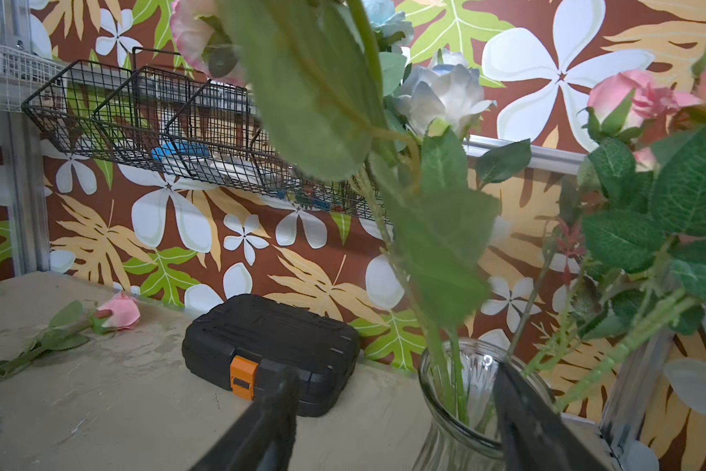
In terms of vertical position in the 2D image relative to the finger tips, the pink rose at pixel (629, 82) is further up.
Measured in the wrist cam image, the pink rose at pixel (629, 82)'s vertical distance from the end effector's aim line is 0.075 meters up.
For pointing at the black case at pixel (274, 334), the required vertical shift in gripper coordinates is down.
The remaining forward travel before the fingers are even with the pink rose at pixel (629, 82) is 0.200 meters.
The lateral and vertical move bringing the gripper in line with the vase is 0.043 meters to the right and 0.119 meters down.
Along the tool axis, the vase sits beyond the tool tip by 0.041 meters.
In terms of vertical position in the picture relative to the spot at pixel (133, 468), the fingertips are further up.
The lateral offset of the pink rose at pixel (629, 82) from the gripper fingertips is 0.195 meters to the right.
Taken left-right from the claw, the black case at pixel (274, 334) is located 0.187 meters to the left.
